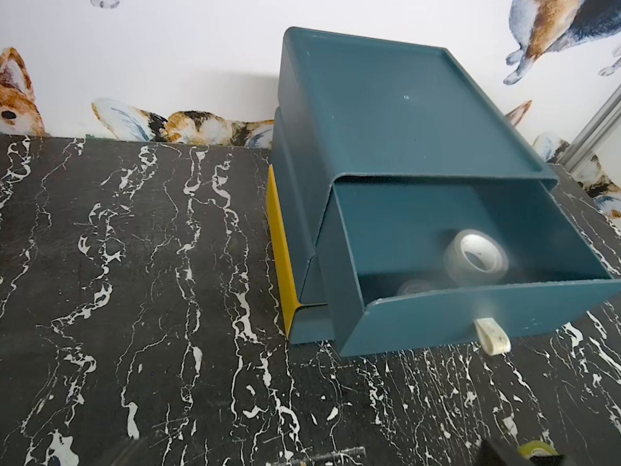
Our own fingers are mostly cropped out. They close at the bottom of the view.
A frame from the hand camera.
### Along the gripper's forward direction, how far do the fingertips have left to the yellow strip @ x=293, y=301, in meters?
0.231

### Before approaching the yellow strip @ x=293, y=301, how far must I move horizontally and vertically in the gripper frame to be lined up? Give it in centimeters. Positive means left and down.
(+2.2, +10.3)

